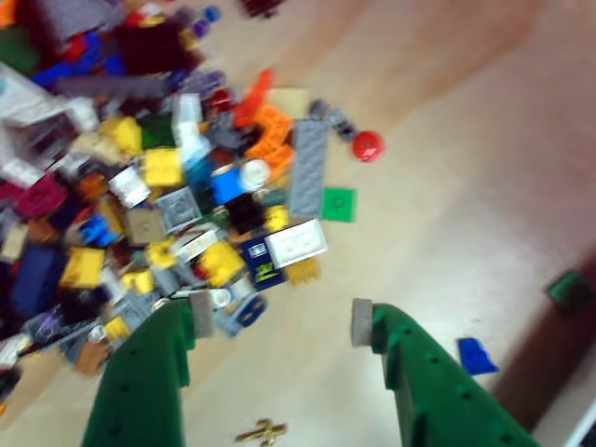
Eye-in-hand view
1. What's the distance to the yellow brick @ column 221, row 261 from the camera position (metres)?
0.176m
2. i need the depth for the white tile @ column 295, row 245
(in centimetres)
17.7cm
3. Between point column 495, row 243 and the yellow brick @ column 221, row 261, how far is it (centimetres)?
14.7cm
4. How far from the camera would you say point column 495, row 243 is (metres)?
0.172m
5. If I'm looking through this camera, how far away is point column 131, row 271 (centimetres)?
17.8cm
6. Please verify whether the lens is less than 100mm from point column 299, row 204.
No
